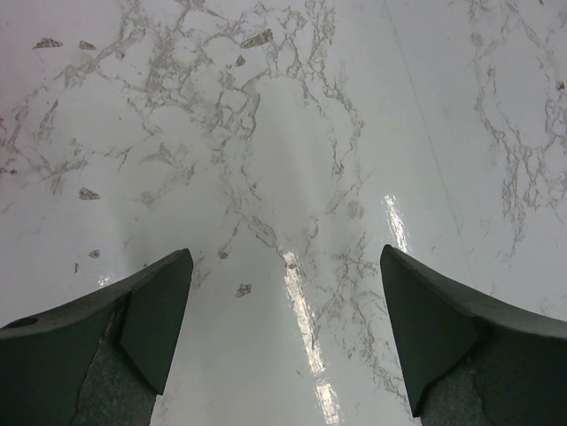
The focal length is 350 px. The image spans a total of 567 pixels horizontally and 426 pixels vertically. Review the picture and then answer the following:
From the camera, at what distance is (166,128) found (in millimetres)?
211

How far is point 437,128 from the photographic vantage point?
0.270 metres

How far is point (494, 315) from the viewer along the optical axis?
0.256ft

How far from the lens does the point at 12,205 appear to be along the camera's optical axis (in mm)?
183

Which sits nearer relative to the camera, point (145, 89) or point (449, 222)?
point (145, 89)

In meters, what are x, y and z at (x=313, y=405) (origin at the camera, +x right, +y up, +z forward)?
(0.015, -0.118, 0.213)

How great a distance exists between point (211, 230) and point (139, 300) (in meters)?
0.114

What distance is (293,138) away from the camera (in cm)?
23.4

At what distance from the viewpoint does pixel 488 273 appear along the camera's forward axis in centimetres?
26.4

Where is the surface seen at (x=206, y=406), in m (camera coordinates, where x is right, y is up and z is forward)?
(-0.047, -0.110, 0.196)

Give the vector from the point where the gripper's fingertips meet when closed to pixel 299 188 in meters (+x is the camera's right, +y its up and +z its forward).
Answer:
(0.009, 0.036, 0.081)

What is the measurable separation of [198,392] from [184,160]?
136mm

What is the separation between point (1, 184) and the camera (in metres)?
0.183

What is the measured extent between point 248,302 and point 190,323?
0.117 feet

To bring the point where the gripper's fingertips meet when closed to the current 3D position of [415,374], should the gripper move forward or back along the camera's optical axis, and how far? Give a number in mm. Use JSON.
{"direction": "back", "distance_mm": 40}

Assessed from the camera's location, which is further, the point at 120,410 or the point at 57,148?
the point at 57,148

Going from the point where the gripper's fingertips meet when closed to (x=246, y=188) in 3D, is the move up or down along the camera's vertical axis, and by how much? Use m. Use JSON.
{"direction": "up", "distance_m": 0.035}

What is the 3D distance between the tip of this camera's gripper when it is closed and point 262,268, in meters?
0.070

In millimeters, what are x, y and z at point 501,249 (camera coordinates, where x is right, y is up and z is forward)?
(168, -28, 271)

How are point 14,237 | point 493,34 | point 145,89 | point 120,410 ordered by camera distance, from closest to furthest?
point 120,410
point 14,237
point 145,89
point 493,34

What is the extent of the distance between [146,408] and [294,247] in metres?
0.134

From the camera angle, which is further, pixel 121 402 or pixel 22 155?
pixel 22 155

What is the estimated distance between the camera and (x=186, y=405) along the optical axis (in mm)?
193

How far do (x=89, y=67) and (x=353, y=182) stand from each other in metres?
0.179

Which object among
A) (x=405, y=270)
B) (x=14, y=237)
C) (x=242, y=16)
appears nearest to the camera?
(x=405, y=270)

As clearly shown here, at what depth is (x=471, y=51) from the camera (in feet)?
0.955

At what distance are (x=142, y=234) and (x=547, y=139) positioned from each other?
33.9 centimetres
